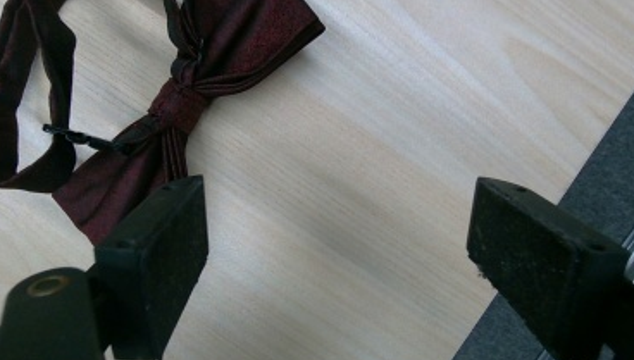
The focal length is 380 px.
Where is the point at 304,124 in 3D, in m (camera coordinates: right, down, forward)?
(-0.006, -0.023, 0.157)

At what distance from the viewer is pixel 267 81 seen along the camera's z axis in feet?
0.51

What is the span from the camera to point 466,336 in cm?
16.8

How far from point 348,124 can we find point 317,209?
0.125 ft

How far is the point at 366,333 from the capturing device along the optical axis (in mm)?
165

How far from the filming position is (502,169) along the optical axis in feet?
0.54

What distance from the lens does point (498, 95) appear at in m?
0.16

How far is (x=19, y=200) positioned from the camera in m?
0.15

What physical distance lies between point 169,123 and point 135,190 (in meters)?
0.03

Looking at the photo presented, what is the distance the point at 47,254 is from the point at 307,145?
11.8 centimetres

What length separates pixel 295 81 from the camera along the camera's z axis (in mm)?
155

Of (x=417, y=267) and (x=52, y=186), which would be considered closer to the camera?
(x=52, y=186)

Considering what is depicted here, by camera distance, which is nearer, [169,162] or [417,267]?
[169,162]

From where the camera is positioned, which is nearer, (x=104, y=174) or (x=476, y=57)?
(x=104, y=174)

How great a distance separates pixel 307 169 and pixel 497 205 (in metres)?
0.08

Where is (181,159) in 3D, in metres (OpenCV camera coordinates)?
(-0.051, -0.008, 0.140)

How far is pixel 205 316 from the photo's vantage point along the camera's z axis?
159 mm

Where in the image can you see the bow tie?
(192,73)
